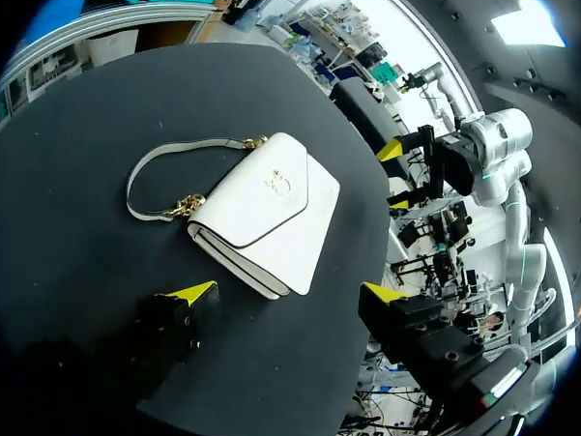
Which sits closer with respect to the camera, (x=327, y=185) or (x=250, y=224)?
(x=250, y=224)

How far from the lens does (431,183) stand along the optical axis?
0.29 meters

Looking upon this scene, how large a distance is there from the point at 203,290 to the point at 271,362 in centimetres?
17.8

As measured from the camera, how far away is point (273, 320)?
0.23 meters

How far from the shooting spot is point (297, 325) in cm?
25.0

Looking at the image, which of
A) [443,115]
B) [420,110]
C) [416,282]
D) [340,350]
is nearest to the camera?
[340,350]

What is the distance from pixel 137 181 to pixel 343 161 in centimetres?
46.8

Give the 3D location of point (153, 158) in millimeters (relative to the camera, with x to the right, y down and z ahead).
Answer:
(-164, -71, 198)

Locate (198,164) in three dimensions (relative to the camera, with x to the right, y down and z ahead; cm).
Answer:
(-11.8, -6.8, 23.9)

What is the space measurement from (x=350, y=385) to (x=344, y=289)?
0.618 feet

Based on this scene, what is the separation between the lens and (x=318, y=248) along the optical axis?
9.54 inches

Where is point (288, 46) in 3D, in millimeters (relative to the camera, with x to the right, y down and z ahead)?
(-28, -3251, 2887)

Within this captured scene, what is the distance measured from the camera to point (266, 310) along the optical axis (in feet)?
0.76

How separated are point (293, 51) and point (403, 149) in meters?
3.82

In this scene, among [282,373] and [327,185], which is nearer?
[282,373]

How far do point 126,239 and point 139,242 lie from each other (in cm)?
1.6

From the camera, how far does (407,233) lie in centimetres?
185.8

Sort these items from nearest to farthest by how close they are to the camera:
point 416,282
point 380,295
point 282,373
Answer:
1. point 380,295
2. point 282,373
3. point 416,282

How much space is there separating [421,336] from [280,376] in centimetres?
22.5

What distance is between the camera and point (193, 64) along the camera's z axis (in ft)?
0.94

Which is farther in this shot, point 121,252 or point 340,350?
point 340,350

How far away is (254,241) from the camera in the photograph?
195 mm

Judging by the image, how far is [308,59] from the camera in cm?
295.6
